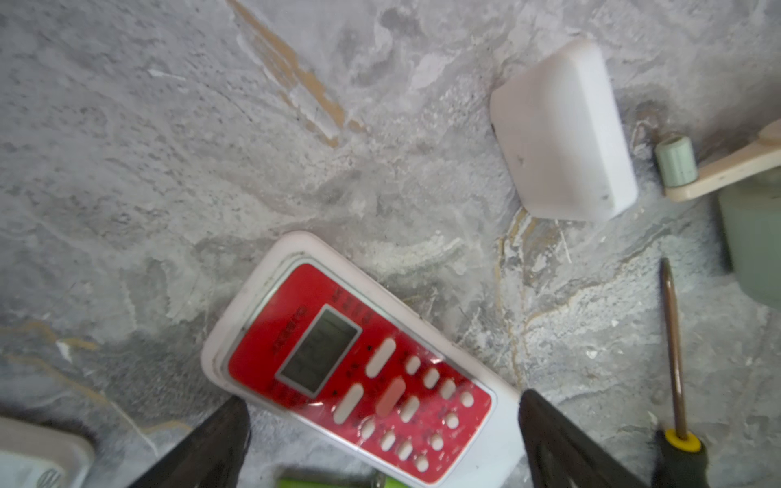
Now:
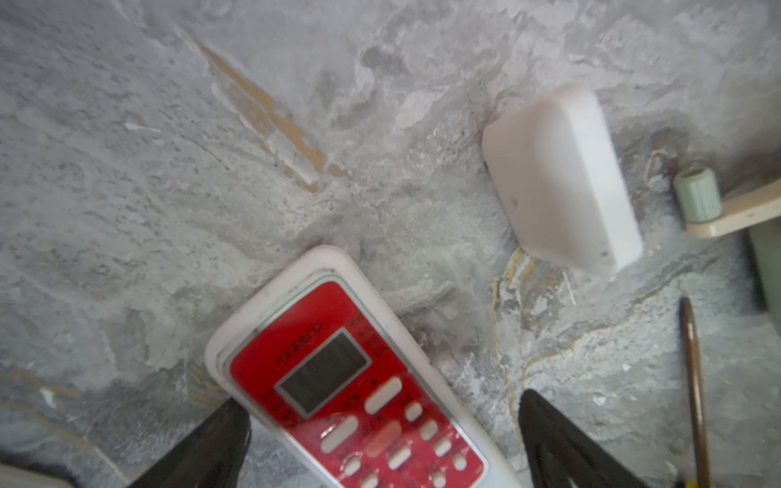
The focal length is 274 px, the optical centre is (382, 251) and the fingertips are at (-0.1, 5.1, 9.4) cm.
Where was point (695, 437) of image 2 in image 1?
[673, 389]
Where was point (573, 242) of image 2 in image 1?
[575, 190]
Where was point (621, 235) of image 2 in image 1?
[619, 180]
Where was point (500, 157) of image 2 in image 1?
[508, 115]
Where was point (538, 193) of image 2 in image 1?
[544, 147]
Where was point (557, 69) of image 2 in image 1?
[556, 40]
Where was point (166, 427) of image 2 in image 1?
[185, 381]
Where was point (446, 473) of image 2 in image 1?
[459, 416]
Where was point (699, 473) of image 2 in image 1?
[677, 423]
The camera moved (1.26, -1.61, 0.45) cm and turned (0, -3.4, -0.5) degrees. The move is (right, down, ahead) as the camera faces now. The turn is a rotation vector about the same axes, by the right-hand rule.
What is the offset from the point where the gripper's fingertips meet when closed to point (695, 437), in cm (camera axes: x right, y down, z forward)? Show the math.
Match in image 1: (673, 389)
Lens distortion: small
Corrected for the turn = (673, 389) rotated by (0, 3.4, 0.5) degrees = (709, 401)
Parallax in y = 401 - 437 = -36 px
Pixels from centre = 401 - 251 = 150 px
Depth = (focal length × move down - pixels from centre × move ahead) / parallax = (274 × (-1.61) - 150 × 0.45) / (-36) = (-441.14 - 67.5) / (-36) = -508.64 / (-36) = 14.1 cm
Right of the camera ≈ 16.2 cm
Down from the camera ≈ 8.9 cm
Offset = (right, down, depth) - fingertips = (16.2, 8.9, 14.1) - (-0.1, 5.1, 9.4) = (16.3, 3.8, 4.7) cm
Between the fingers? no
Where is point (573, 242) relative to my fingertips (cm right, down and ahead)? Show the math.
Match in image 1: (575, 190)
Lens distortion: small
Corrected for the turn = (575, 190) rotated by (0, 3.4, 0.5) degrees = (601, 189)
Parallax in y = 189 - 242 = -53 px
Pixels from centre = 189 - 251 = -62 px
Depth = (focal length × move down - pixels from centre × move ahead) / parallax = (274 × (-1.61) - (-62) × 0.45) / (-53) = (-441.14 - (-27.9)) / (-53) = -413.24 / (-53) = 7.8 cm
Right of the camera = (x - centre x) × depth / focal length = (573 - 382) × 7.8 / 274 = 5.4 cm
Down from the camera = (y - centre y) × depth / focal length = (242 - 251) × 7.8 / 274 = -0.3 cm
Offset = (right, down, depth) - fingertips = (5.4, -0.3, 7.8) - (-0.1, 5.1, 9.4) = (5.5, -5.4, -1.6) cm
Between the fingers? no
